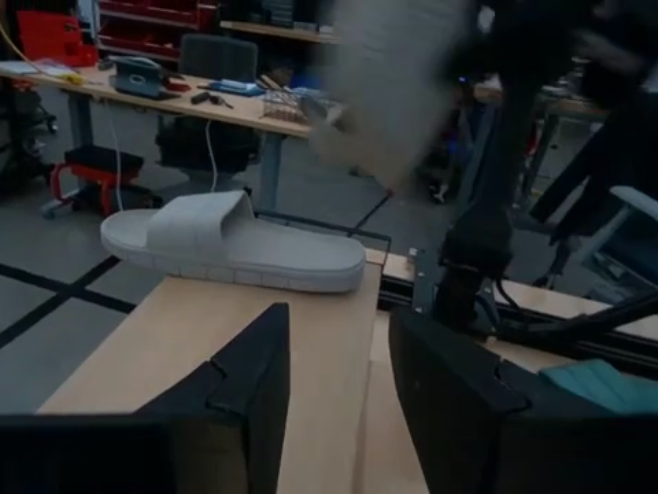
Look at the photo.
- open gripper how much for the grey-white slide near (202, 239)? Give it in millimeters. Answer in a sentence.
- The grey-white slide near (202, 239) has a width of 91 mm.
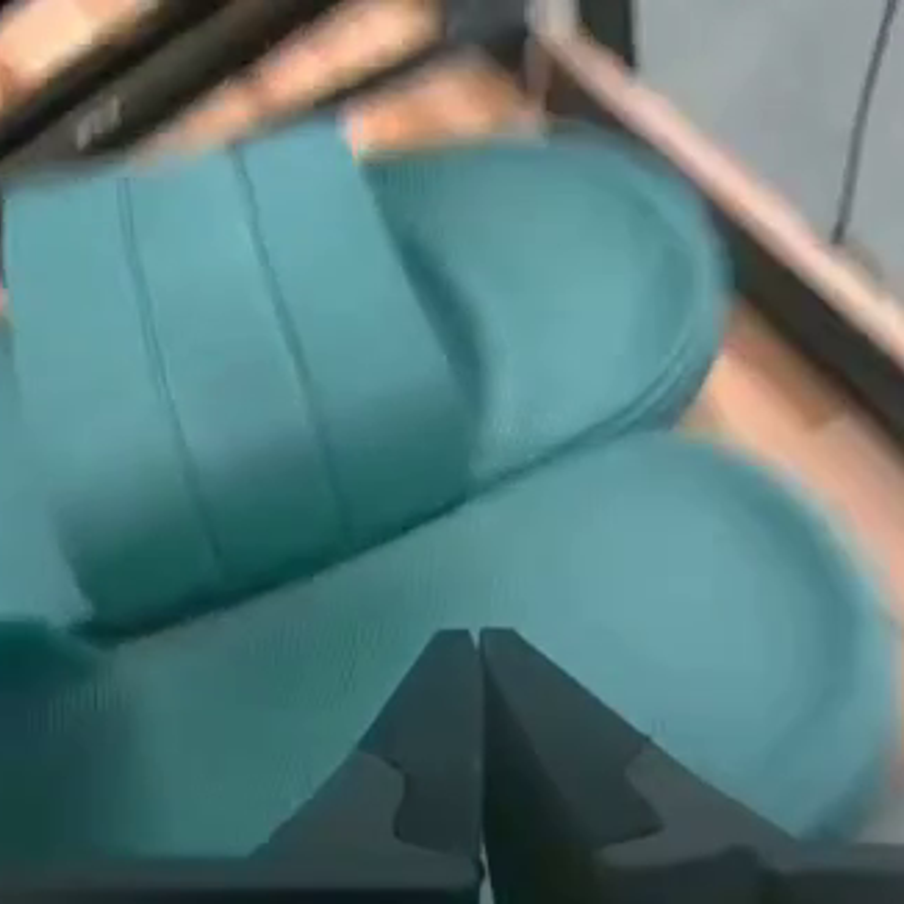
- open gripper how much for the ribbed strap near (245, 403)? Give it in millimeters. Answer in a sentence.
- The ribbed strap near (245, 403) has a width of 74 mm.
